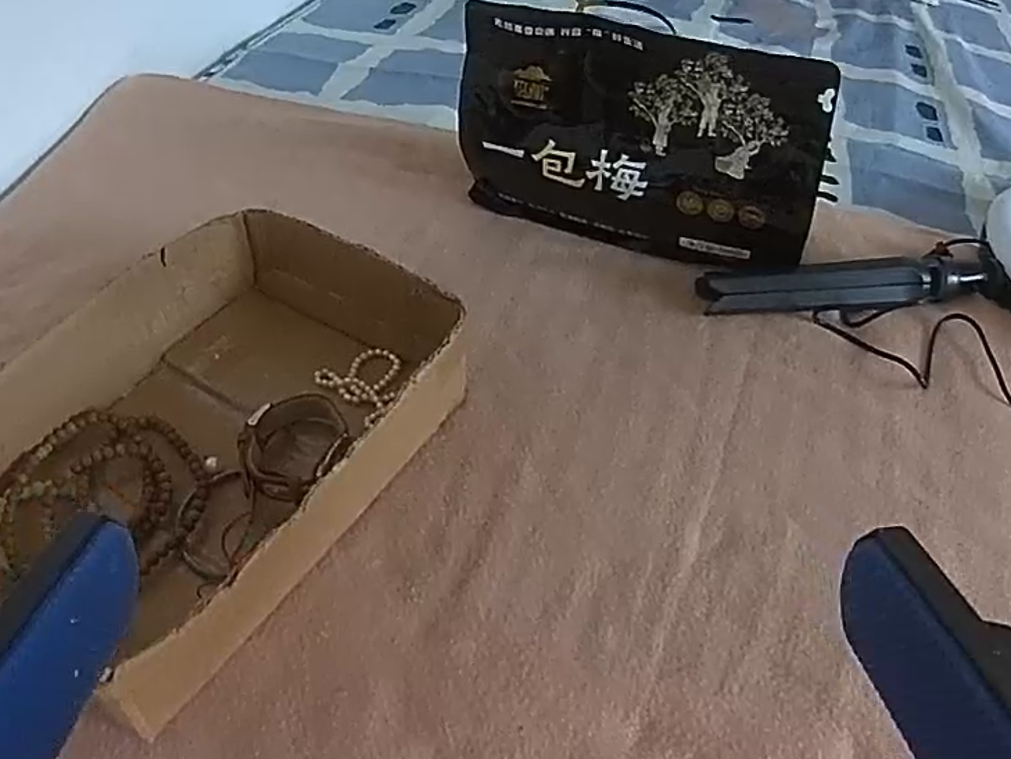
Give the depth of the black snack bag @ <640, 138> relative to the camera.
0.520 m.
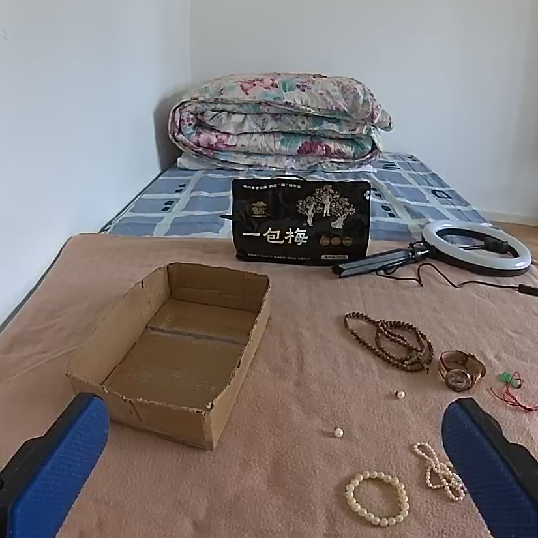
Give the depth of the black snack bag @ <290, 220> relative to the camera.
0.681 m.
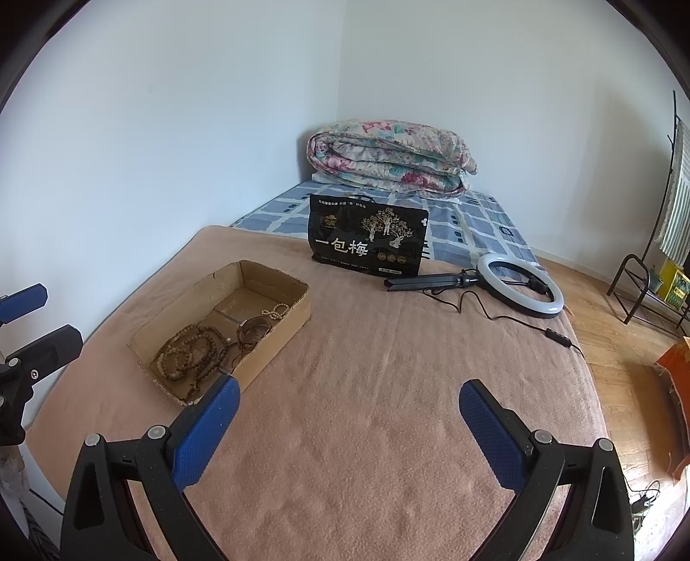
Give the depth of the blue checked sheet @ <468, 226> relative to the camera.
0.852 m.
